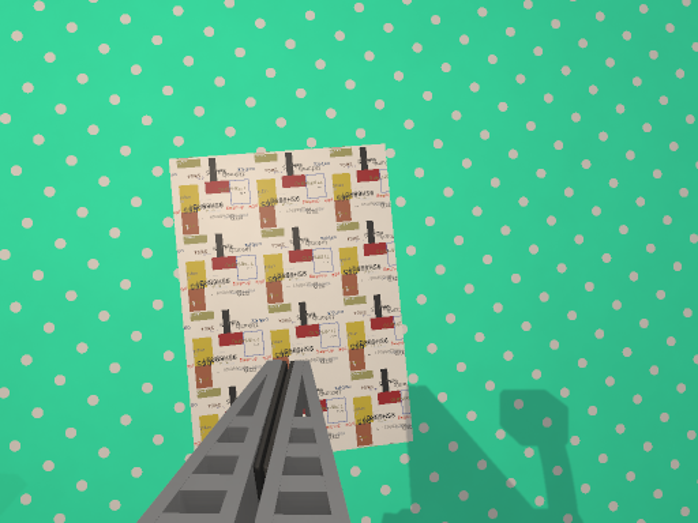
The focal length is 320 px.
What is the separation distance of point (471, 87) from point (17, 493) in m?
0.58

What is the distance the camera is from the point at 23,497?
0.975ft

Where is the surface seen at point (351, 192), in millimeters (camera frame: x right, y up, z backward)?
(2, 68, -321)

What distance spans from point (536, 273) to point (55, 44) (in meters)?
0.52

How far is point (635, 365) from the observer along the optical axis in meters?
0.34

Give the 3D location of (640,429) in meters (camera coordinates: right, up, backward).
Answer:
(0.301, -0.174, -0.335)

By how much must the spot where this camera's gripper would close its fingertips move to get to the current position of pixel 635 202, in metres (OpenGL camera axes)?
(0.321, 0.100, -0.232)

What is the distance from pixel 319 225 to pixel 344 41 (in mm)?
186

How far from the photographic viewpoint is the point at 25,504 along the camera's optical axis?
29.7 centimetres

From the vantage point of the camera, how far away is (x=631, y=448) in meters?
0.33

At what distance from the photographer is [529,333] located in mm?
330

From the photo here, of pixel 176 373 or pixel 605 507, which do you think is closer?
pixel 176 373

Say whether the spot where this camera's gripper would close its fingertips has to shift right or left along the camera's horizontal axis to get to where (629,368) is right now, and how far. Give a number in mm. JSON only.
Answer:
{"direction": "right", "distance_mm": 310}

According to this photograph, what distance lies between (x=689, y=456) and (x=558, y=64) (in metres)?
0.43

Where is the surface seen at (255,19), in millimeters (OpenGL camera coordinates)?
(-92, 238, -318)

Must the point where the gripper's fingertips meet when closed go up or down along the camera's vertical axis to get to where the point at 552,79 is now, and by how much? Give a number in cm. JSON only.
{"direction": "up", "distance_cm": 22.7}

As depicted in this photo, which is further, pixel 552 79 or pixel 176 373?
pixel 552 79

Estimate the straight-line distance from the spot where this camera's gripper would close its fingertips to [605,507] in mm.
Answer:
419

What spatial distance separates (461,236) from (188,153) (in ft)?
0.92

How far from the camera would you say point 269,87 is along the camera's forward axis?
31.8 centimetres

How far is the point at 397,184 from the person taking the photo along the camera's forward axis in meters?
0.32

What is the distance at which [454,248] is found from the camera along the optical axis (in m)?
0.33

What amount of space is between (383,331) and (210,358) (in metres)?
0.17

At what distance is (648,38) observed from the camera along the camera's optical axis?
344mm
